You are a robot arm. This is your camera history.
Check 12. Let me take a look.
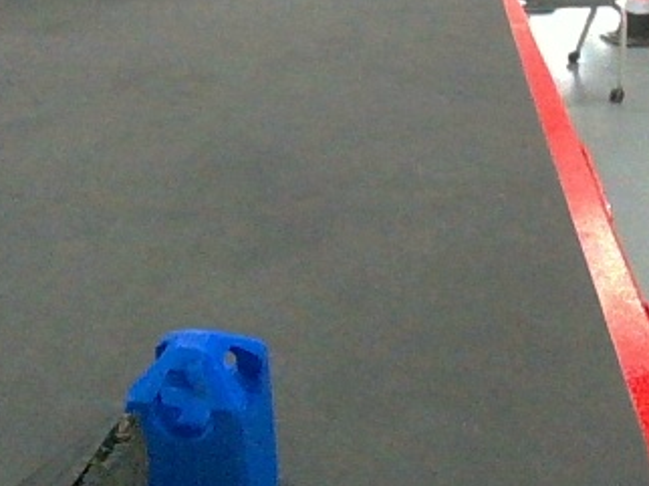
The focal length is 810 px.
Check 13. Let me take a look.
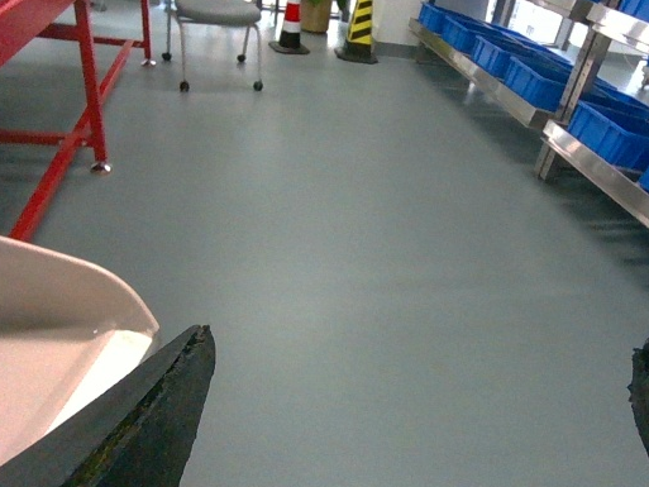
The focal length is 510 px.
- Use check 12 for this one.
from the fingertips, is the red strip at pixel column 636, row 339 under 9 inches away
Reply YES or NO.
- NO
